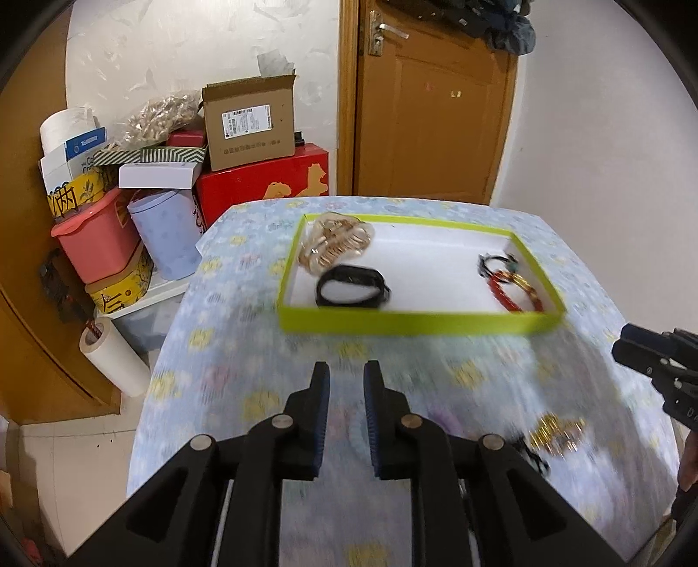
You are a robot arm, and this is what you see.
[request] Is the lime-green tray at (415, 322) more in the foreground than the brown door at (431, 109)?
[A] No
[B] Yes
[reply] B
[request] How much greater is the camera distance to the point at (178, 149) than to the point at (525, 409)?
[A] 12.4 in
[B] 7.1 in
[reply] A
[request] Is the point at (276, 373) nearer the camera than the point at (512, 241) is?
[A] Yes
[B] No
[reply] A
[request] Which is the more faraway one, the point at (533, 302) or the point at (327, 188)?
[A] the point at (327, 188)
[B] the point at (533, 302)
[reply] A
